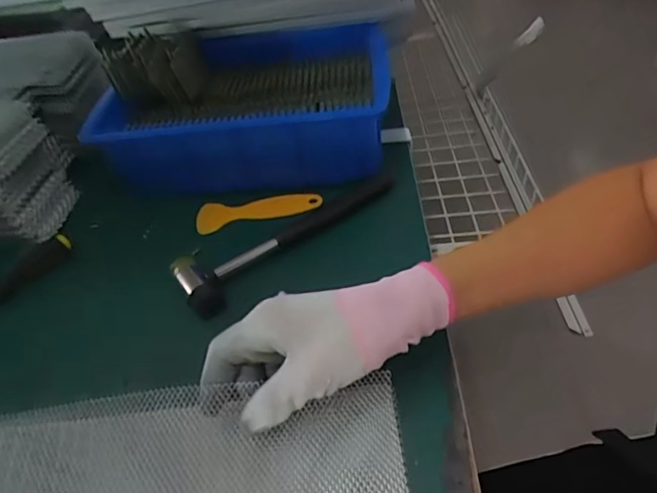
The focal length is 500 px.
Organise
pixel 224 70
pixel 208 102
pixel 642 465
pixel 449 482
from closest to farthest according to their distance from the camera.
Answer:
pixel 449 482, pixel 642 465, pixel 208 102, pixel 224 70

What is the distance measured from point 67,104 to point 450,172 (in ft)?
1.814

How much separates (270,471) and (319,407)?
4.7 centimetres

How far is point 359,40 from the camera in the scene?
0.598m

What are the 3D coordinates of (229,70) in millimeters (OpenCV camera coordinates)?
(-123, -217, 616)

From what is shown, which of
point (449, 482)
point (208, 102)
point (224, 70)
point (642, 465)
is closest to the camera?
point (449, 482)

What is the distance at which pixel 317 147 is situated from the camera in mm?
491

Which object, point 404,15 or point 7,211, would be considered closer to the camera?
point 7,211

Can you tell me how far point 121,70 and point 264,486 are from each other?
0.436 m

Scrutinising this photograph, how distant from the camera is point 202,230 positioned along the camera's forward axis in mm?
489

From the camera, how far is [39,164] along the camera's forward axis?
52.1cm

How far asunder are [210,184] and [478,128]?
1.817ft

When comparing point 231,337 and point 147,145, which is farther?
point 147,145

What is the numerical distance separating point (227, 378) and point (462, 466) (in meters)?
0.156

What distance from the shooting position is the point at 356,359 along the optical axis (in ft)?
0.968

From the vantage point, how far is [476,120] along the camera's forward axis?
0.918 meters

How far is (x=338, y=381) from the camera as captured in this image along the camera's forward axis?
0.293 metres

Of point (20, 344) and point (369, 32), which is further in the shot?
point (369, 32)

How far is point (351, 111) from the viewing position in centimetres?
44.3

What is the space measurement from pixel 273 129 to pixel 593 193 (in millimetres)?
271

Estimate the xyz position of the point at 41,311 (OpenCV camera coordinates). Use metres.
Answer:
(-0.264, 0.060, 0.458)

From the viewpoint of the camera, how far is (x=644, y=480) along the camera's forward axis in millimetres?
426

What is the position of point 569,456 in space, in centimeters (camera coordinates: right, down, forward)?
(22.3, 19.4, 46.2)
